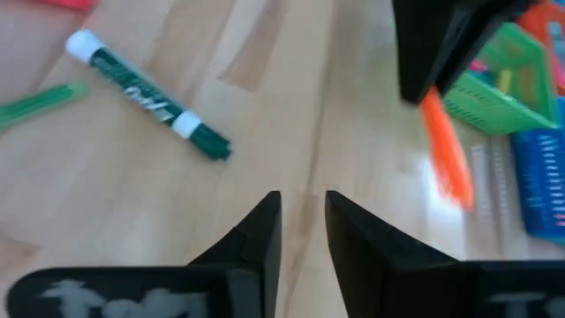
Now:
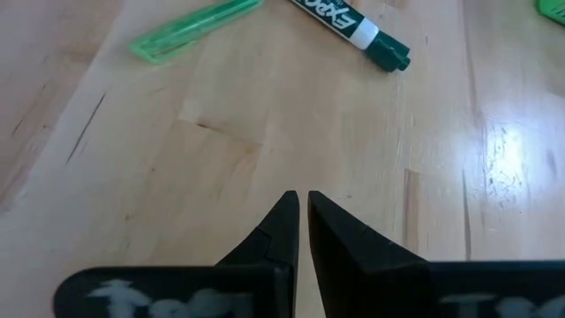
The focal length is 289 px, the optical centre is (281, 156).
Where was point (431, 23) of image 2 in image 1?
[281, 103]
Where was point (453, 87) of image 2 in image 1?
[288, 171]
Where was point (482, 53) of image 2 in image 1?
[333, 133]
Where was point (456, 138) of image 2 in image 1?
hidden
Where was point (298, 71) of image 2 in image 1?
[109, 163]
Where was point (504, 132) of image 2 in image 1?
hidden
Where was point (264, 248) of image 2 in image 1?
on the gripper
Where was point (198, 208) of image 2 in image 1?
out of view
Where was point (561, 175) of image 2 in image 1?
hidden
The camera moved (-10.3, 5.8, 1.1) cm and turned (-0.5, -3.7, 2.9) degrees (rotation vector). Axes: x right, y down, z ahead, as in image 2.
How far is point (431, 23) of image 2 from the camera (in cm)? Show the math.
Same point in image 1: (281, 103)
Lens distortion: small
Corrected for the turn = (281, 103) rotated by (0.5, 3.7, -2.9) degrees = (297, 100)
Shift in x = 297 - 431 = -134 px
Pixels from centre = 297 - 281 = 16 px
Depth = (focal length × move right - pixels from centre × move ahead) / shift = (289 × (-10.3) - 16 × 1.1) / (-134) = (-2976.7 - 17.6) / (-134) = -2994.3 / (-134) = 22.3 cm
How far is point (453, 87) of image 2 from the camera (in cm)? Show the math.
Same point in image 1: (288, 171)
Lens distortion: small
Corrected for the turn = (288, 171) rotated by (0.5, 3.7, -2.9) degrees = (307, 168)
Shift in x = 307 - 453 = -146 px
Pixels from centre = 307 - 281 = 26 px
Depth = (focal length × move right - pixels from centre × move ahead) / shift = (289 × (-10.3) - 26 × 1.1) / (-146) = (-2976.7 - 28.6) / (-146) = -3005.3 / (-146) = 20.6 cm
